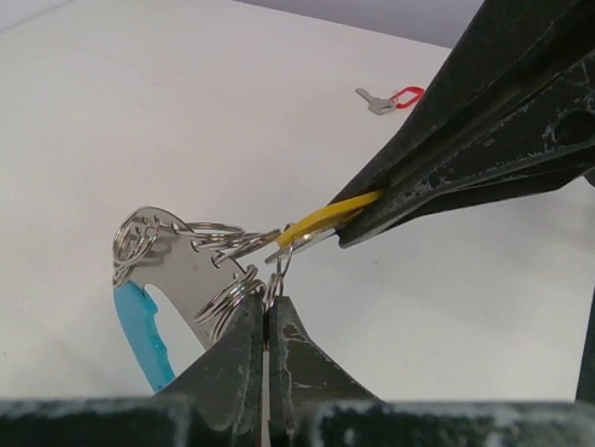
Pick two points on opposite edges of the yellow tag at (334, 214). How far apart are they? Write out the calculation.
Actual size ≈ 3.3 cm
Edges: (276, 238), (379, 196)
Apparent size = √((379 - 276)² + (238 - 196)²) = 111 px
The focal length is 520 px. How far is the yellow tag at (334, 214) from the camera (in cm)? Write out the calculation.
Depth = focal length · actual size / apparent size = 520 · 3.3 / 111 = 15.5 cm
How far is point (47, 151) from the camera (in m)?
0.465
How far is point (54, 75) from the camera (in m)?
0.566
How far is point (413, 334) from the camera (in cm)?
32.7
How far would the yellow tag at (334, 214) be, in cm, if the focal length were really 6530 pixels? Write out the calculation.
Depth = focal length · actual size / apparent size = 6530 · 3.3 / 111 = 194.1 cm
